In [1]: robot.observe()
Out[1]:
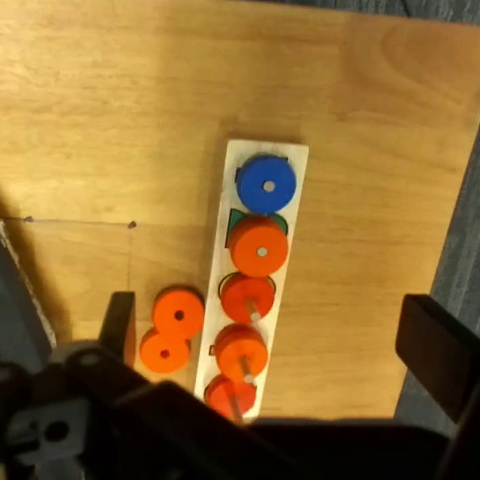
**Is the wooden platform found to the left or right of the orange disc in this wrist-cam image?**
left

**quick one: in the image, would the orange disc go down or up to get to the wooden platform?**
up

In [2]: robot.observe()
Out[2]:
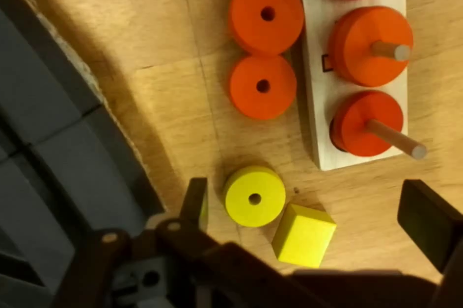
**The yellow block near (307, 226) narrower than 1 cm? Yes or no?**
no

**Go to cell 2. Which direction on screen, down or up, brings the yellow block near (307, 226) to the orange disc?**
up

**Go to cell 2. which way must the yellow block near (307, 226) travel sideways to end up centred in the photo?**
left

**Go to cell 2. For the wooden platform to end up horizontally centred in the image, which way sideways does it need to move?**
left

